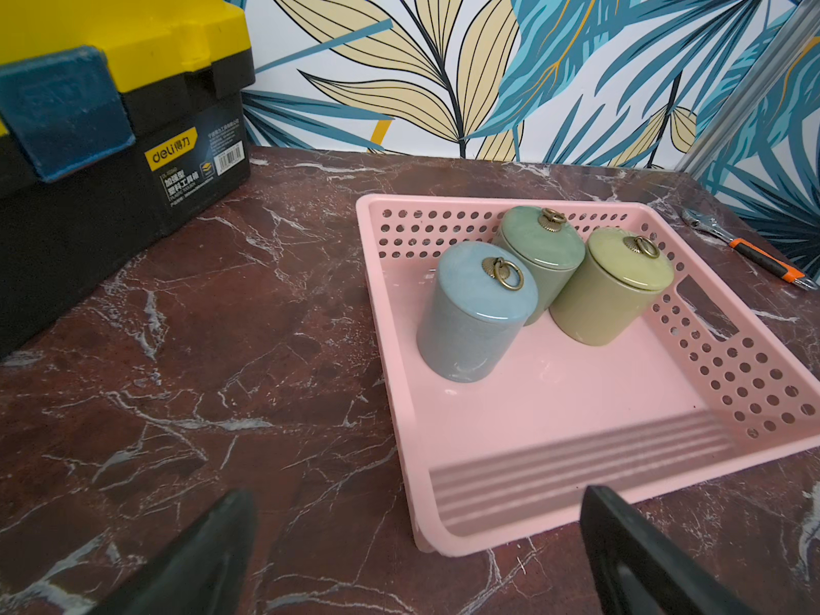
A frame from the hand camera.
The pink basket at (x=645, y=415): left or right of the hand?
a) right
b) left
a)
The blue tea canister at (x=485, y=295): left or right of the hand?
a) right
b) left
a)
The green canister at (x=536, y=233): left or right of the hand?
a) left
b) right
b)
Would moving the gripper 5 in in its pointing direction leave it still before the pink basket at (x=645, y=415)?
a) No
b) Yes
b)
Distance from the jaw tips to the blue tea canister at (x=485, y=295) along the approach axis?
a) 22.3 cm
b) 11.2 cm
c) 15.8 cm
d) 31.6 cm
c)
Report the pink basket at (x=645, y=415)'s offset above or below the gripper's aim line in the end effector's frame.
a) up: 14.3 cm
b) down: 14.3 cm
b)
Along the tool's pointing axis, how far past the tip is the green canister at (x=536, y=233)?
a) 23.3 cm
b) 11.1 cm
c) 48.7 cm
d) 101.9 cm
a)
